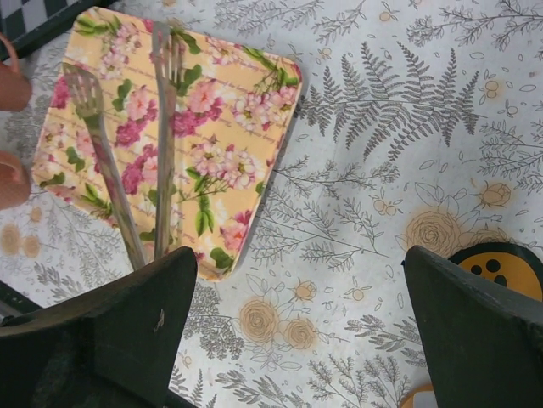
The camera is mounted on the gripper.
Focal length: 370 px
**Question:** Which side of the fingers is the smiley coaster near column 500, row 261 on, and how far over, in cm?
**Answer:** right: 14.9 cm

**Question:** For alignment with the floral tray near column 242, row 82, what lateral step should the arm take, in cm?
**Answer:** left: 5.7 cm

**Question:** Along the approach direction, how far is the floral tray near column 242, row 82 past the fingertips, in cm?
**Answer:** 23.4 cm

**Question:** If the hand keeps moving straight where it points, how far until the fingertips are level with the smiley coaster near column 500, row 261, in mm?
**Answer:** 63 mm

